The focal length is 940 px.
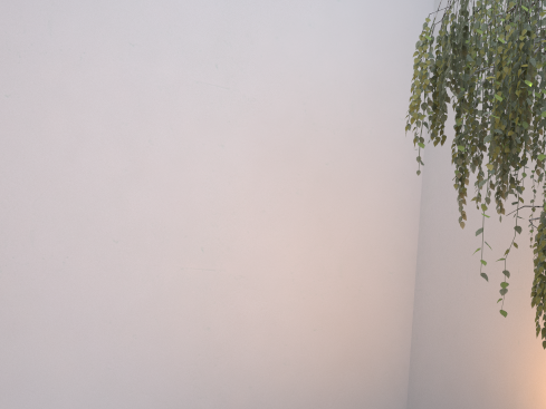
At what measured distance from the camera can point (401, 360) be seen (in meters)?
5.31

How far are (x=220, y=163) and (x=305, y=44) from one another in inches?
32.0

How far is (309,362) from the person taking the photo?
498cm

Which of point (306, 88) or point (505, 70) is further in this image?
point (306, 88)

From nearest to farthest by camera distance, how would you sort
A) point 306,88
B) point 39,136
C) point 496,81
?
point 496,81, point 39,136, point 306,88

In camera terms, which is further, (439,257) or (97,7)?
(439,257)

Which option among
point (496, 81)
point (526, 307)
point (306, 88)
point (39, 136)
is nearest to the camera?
point (496, 81)

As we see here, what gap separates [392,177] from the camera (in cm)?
537

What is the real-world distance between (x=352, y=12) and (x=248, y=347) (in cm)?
188

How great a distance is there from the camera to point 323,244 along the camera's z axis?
5.08 metres

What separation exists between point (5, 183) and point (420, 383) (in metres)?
2.34

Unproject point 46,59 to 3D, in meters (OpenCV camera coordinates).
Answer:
(-0.90, -0.58, 4.41)

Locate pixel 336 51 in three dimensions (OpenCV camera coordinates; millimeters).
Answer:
(324, -809, 5221)

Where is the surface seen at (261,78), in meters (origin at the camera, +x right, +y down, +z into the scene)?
(-0.05, -0.62, 4.96)

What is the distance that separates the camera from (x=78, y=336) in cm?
437

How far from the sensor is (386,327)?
527 centimetres

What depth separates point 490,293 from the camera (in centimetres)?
488

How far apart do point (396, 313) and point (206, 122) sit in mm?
1495

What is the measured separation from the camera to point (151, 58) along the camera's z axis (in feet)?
15.3

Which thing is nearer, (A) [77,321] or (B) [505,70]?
(B) [505,70]

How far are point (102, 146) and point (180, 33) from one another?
661 millimetres

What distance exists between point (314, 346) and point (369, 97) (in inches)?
54.9

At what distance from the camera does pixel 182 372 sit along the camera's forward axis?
460 cm
